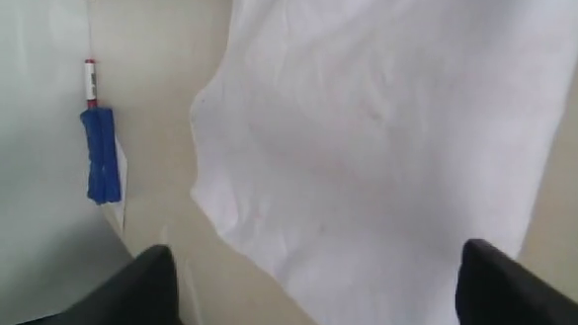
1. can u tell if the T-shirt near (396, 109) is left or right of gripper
Right
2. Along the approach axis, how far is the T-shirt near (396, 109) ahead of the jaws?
About 13.3 centimetres
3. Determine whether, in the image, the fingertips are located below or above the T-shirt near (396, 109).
Below
